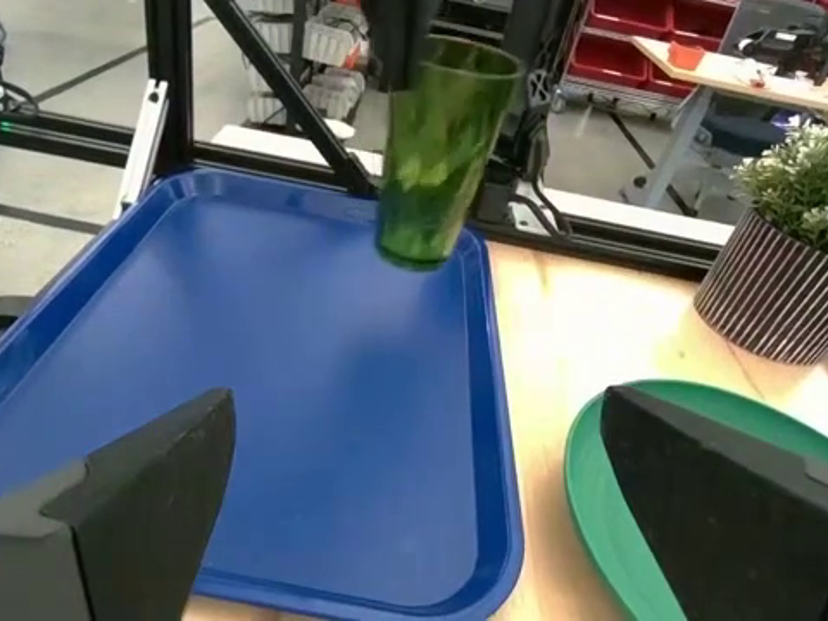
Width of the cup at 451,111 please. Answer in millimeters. The cup at 451,111: about 70mm.
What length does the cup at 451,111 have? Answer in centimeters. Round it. It's about 17cm long.
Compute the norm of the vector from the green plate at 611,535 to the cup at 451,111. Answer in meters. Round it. ~0.29m
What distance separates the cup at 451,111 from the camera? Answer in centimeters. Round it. It's roughly 36cm from the lens.
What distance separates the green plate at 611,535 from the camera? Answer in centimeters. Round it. 34cm or so.
